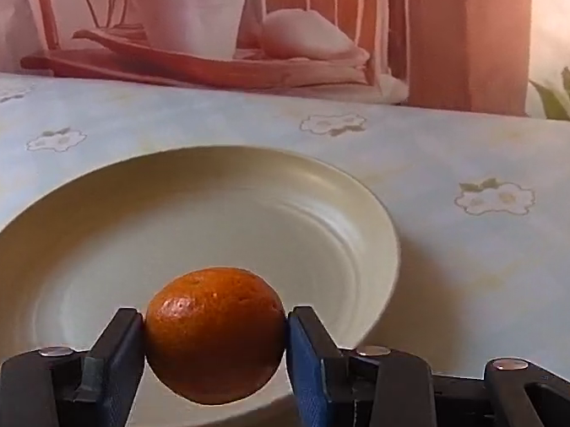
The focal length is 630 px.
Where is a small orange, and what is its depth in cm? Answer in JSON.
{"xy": [213, 323], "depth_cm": 13.2}
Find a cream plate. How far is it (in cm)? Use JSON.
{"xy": [100, 243], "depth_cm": 33.2}
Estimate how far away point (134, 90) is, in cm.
53.1
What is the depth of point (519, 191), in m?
0.327
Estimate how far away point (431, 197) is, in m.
0.335
